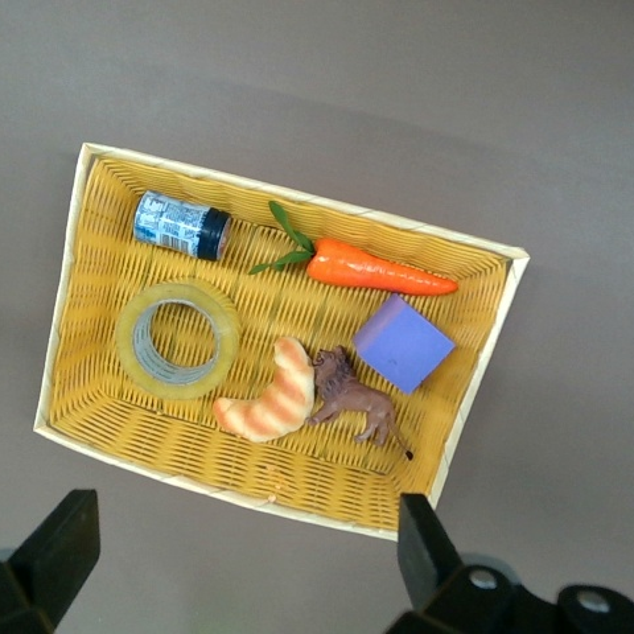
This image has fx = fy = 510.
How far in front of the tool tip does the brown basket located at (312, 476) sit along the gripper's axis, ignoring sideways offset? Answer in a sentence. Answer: Only counting the approach direction, the brown basket is forward of the fingertip plane by 33.7 cm.
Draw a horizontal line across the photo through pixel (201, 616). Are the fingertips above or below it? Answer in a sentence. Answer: The fingertips appear above pixel (201, 616) in the photo.
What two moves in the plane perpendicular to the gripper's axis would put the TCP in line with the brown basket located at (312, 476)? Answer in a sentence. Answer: The alignment correction needed for the brown basket located at (312, 476) in the gripper frame is 3.9 cm to the right and 13.9 cm down.
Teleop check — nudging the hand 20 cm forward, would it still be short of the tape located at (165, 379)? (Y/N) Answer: Y.
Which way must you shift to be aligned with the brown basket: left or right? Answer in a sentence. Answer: Aligning the TCP with the brown basket requires a shift to the right.
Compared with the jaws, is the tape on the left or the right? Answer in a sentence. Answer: To line up with the tape, the gripper must shift left.
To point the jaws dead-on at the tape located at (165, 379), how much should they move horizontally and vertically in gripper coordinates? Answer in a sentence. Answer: The sideways and vertical offset from the gripper's axis to the tape located at (165, 379) is 10.2 cm to the left and 3.6 cm down.
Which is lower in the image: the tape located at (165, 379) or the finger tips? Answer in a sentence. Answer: In the image, the finger tips appear lower than the tape located at (165, 379).
